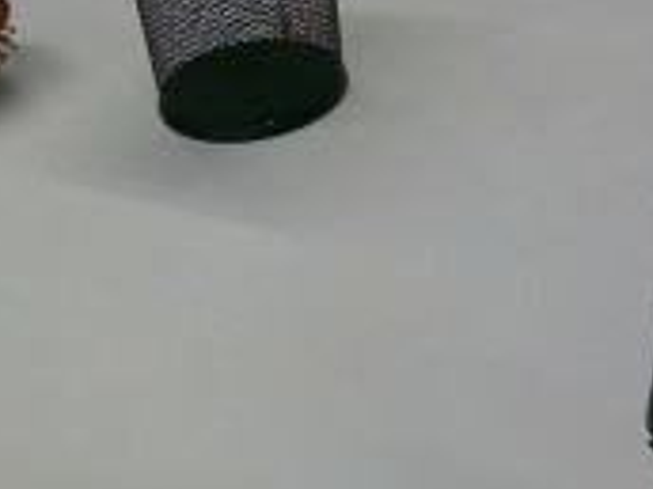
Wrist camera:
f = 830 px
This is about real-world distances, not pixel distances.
**Question:** distance point (381, 293) and point (313, 399)
Use a full sentence.
**Answer:** The distance from point (381, 293) to point (313, 399) is 1.8 in.

**Question:** Which is closer: point (601, 259), point (548, 407)? Use a full sentence.
**Answer:** Of point (601, 259) and point (548, 407), nearest the camera position is point (548, 407).

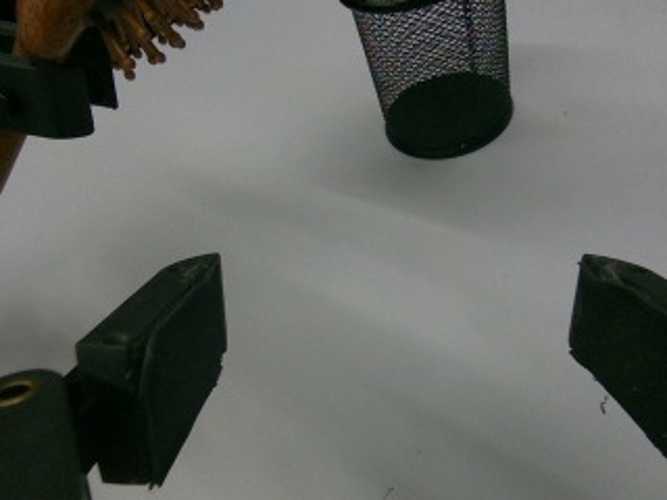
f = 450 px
**Question:** distance point (643, 192) and point (534, 471)
Use a full sentence.
**Answer:** The distance from point (643, 192) to point (534, 471) is 5.7 in.

**Question:** Which is closer: point (534, 471), point (203, 334)? Use a full sentence.
**Answer:** Of point (534, 471) and point (203, 334), nearest the camera position is point (203, 334).

